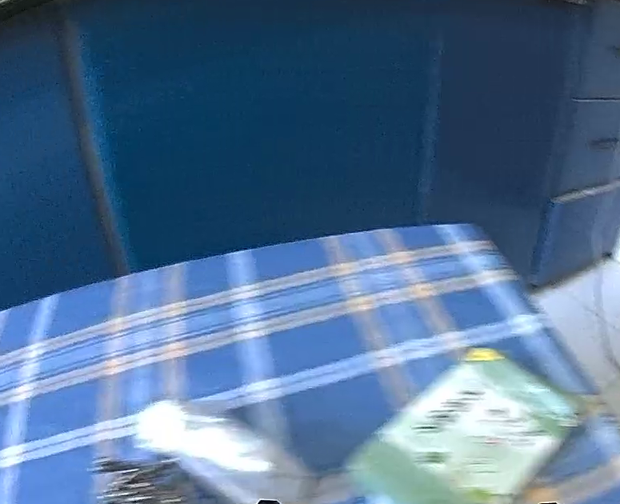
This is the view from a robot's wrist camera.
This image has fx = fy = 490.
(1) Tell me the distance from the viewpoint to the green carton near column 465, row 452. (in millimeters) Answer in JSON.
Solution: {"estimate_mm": 168}
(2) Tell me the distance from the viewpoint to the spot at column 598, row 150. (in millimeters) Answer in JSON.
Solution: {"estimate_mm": 979}
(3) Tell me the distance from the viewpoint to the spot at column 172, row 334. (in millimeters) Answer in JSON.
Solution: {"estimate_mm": 287}
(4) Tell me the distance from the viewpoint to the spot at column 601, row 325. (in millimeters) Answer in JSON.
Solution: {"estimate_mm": 1030}
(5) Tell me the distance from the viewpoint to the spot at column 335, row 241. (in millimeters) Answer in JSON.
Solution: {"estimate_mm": 352}
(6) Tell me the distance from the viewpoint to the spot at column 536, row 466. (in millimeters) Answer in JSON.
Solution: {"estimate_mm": 160}
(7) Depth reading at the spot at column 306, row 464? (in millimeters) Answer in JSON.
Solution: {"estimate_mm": 201}
